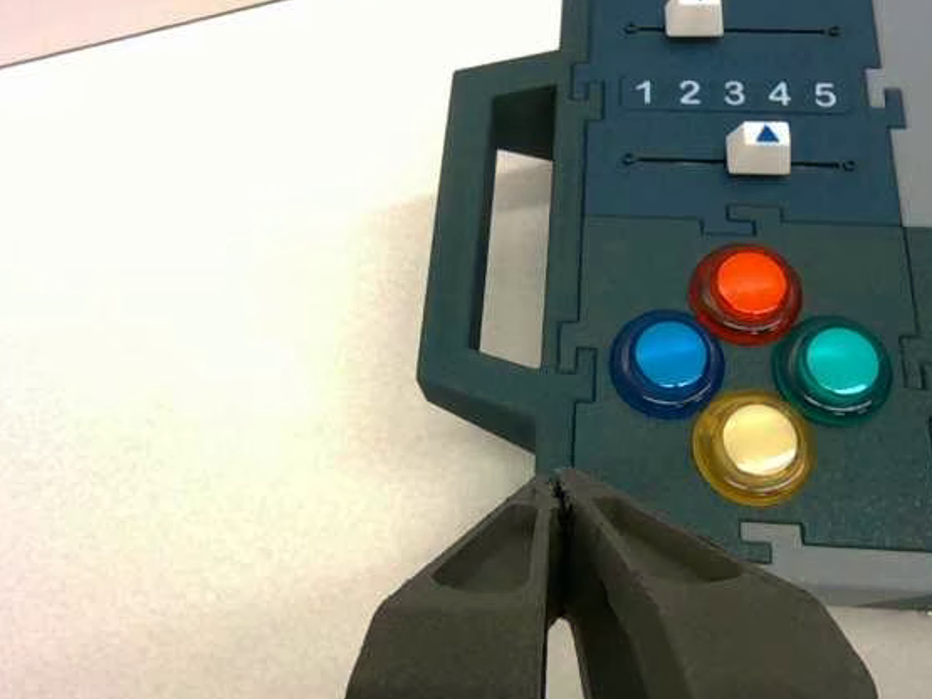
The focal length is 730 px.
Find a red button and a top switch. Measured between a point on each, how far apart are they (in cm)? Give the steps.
Red button: pixel (743, 298), depth ~ 20.9 cm
Top switch: pixel (694, 5), depth ~ 24.0 cm
Difference in the image plane ~ 10.1 cm
Depth difference = 24.0 - 20.9 = 3.1 cm
Total distance = sqrt(difference in the image plane**2 + depth difference**2) = sqrt(10.1**2 + 3.1**2) = 10.6 cm
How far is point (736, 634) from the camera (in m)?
0.076
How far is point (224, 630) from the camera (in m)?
0.275
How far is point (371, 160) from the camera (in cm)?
34.5
